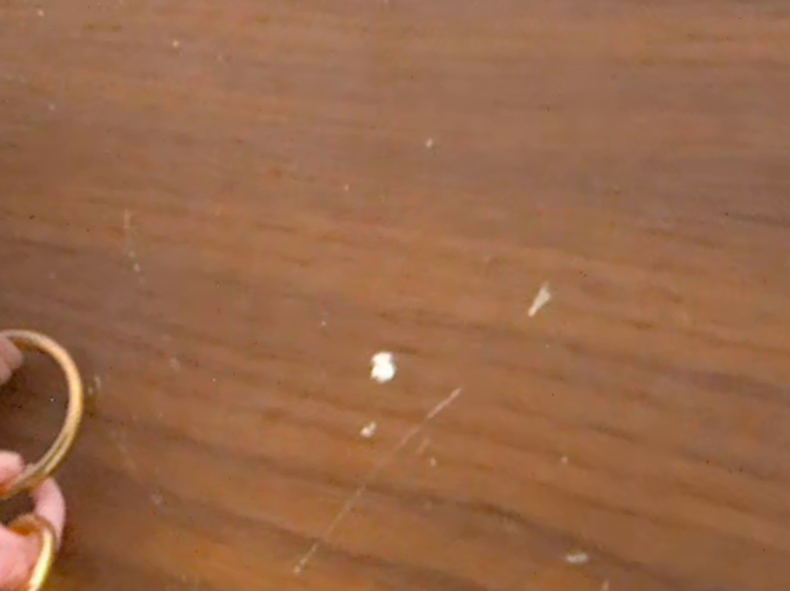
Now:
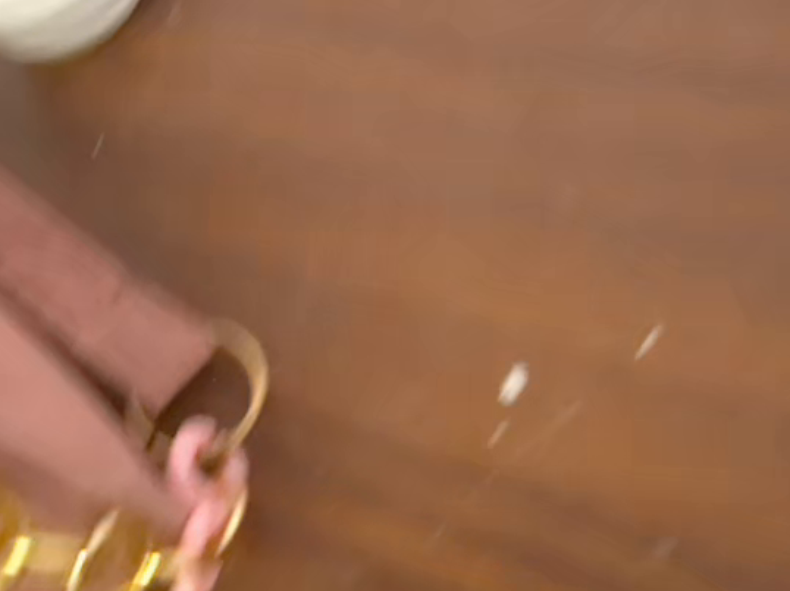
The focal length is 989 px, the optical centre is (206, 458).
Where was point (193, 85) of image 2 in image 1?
out of view
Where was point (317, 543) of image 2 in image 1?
[159, 586]
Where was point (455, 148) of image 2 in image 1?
[295, 95]
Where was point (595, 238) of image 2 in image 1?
[463, 184]
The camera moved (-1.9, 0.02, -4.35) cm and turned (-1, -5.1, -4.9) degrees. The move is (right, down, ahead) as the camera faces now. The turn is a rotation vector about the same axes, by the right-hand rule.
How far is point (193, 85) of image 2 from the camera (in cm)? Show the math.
In image 1: out of view, so can't triangulate
Estimated depth ~ 28.1 cm
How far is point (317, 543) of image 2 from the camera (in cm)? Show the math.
In image 1: (159, 586)
Lens distortion: small, but non-square pixels can throw off triangulation
Estimated depth ~ 21.9 cm
